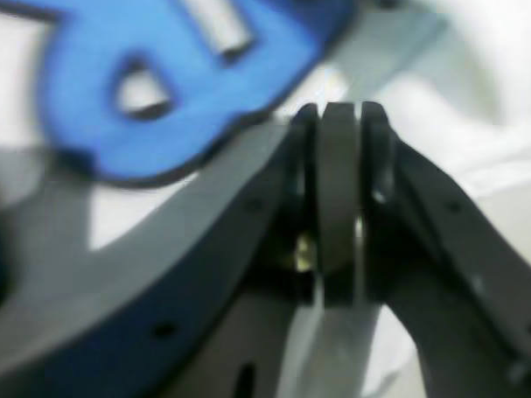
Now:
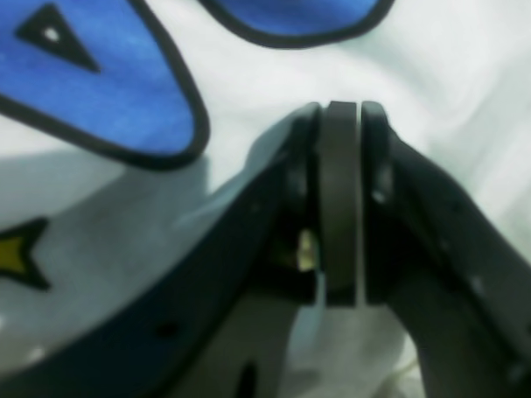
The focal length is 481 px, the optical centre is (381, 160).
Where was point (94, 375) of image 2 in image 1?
on the gripper
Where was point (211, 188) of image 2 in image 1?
hidden
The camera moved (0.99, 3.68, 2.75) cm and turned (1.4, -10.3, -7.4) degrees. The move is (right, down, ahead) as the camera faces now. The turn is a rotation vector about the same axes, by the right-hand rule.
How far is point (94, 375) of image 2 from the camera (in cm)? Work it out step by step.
In image 1: it moves with the camera, so can't triangulate
Estimated depth ~ 5.2 cm
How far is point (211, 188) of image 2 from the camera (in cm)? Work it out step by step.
In image 1: hidden, so can't triangulate
Estimated depth ~ 11.6 cm
